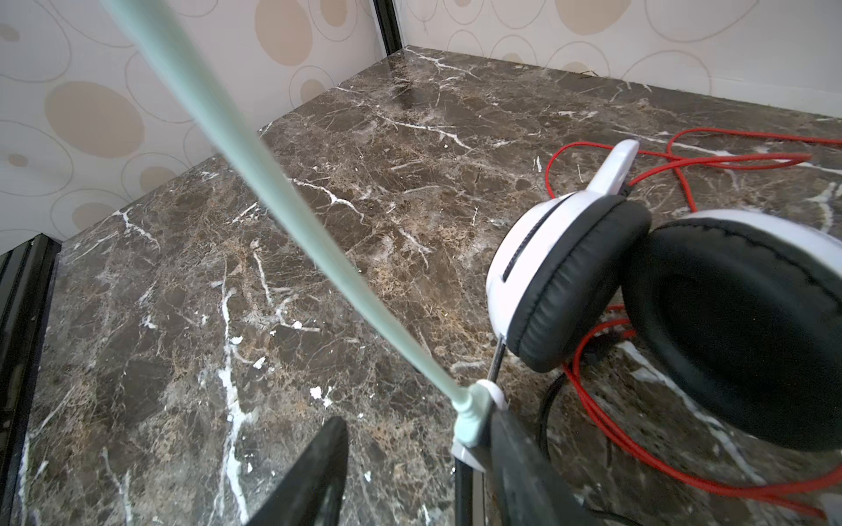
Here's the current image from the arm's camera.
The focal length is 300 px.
Prompt: How far are the gripper fingertips from the plug @ [472, 418]?
(A) 1.2 in (B) 1.8 in
Response: (B)

